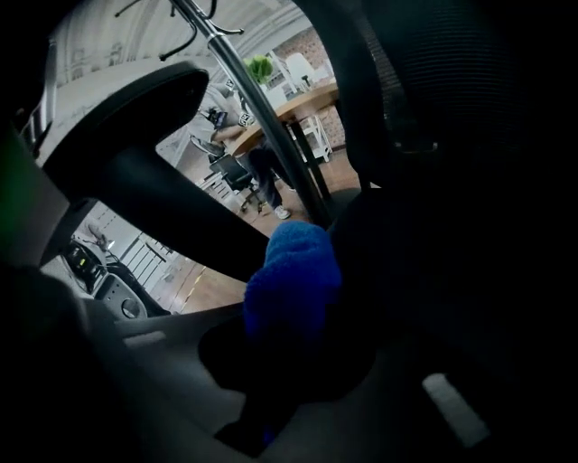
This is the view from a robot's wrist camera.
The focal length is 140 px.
The z-distance from the camera to pixel (x=236, y=172) is 199.7 cm.
The z-distance from the camera to pixel (x=187, y=136) is 294.6 cm.
The z-distance from the camera to pixel (x=222, y=288) is 103.1 cm.
The z-distance from the camera to pixel (x=323, y=189) is 113.9 cm.
The z-distance from the camera to pixel (x=204, y=184) is 179.0 cm.
The z-distance from the camera to pixel (x=173, y=310) is 109.9 cm.
Pixel (x=268, y=125) is at a depth of 27.8 cm.
Going straight from pixel (x=204, y=184) to pixel (x=268, y=125) covers 199.8 cm.
